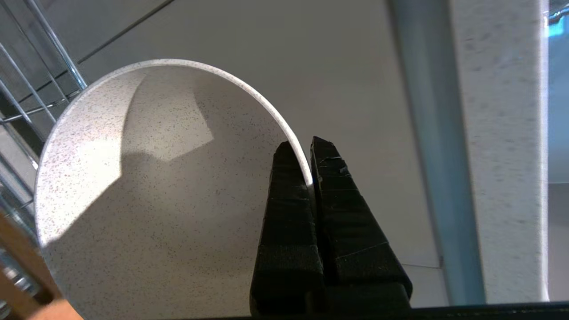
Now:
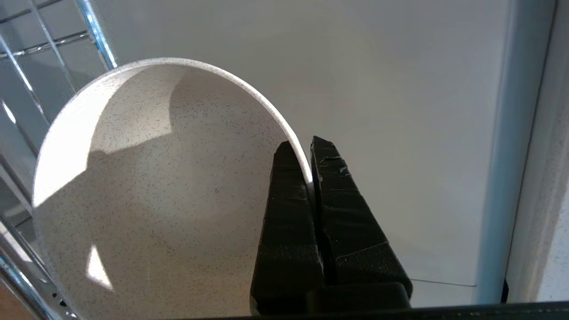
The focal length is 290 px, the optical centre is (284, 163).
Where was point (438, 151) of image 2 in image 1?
[368, 143]
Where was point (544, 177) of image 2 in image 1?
[459, 159]
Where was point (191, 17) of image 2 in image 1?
[166, 58]
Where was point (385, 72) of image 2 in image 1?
[307, 82]
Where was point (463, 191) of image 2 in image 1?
[400, 177]
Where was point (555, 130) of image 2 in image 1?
[453, 116]
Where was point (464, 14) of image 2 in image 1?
[351, 29]
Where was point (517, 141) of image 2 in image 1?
[429, 128]
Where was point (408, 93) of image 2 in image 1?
[329, 96]
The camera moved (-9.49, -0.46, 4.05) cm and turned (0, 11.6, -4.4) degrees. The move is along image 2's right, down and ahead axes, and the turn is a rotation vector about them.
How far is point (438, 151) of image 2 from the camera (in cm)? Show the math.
In image 1: (368, 143)
Lens distortion: small
With the camera's turn undone = (368, 143) rotated by (0, -11.6, 4.4) degrees = (308, 148)
Parallax in x = 308 − 438 = -130 px
Pixels from centre = 308 − 284 = 24 px
Depth = (focal length × move right − pixels from centre × move ahead) / parallax = (290 × (-9.49) − 24 × 4.05) / (-130) = (-2752.1 − 97.2) / (-130) = -2849.3 / (-130) = 21.9 cm
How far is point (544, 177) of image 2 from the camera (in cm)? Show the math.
In image 1: (459, 159)
Lens distortion: small
With the camera's turn undone = (459, 159) rotated by (0, -11.6, 4.4) degrees = (387, 169)
Parallax in x = 387 − 544 = -157 px
Pixels from centre = 387 − 284 = 103 px
Depth = (focal length × move right − pixels from centre × move ahead) / parallax = (290 × (-9.49) − 103 × 4.05) / (-157) = (-2752.1 − 417.15) / (-157) = -3169.25 / (-157) = 20.2 cm
